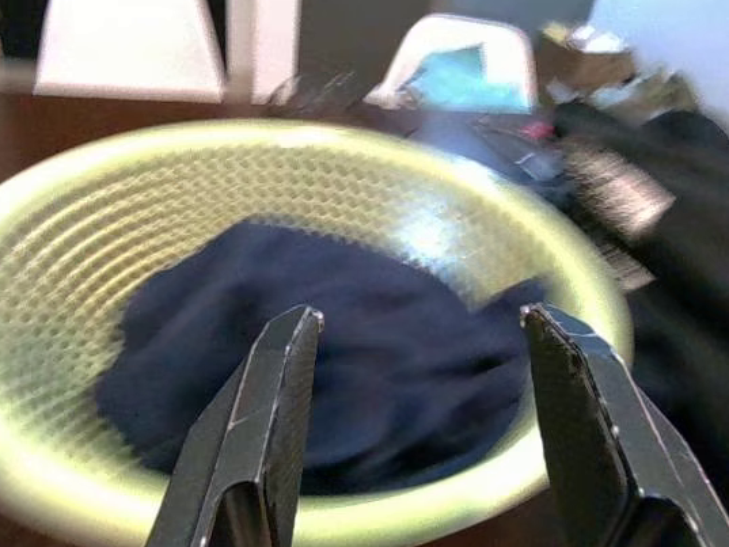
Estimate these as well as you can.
Q1. Is the spot at pixel (257, 216) nearer to the camera than the spot at pixel (97, 353), or the other way round?
Options: the spot at pixel (97, 353) | the spot at pixel (257, 216)
A1. the spot at pixel (97, 353)

Q2. Estimate the depth separation of the spot at pixel (521, 164) relative to the spot at pixel (488, 197).
Options: 311 millimeters | 197 millimeters
A2. 311 millimeters

Q3. Compare the depth of the spot at pixel (274, 482) and the spot at pixel (497, 276); which is closer to the camera?
Options: the spot at pixel (497, 276) | the spot at pixel (274, 482)
A3. the spot at pixel (274, 482)

Q4. what is distance of the spot at pixel (477, 250) to the camera
Options: 661 millimeters | 325 millimeters
A4. 325 millimeters

Q5. I'm wondering how far the spot at pixel (497, 276) is from the spot at pixel (257, 216).
Options: 78 millimeters | 157 millimeters | 38 millimeters
A5. 157 millimeters

Q6. What is the true 3D distance from the spot at pixel (274, 482) to the spot at pixel (521, 164)?
Options: 306 millimeters | 610 millimeters | 1217 millimeters
A6. 610 millimeters

Q7. how far is the spot at pixel (97, 353) from the spot at pixel (488, 197) in real life
Options: 227 millimeters | 105 millimeters | 49 millimeters
A7. 227 millimeters

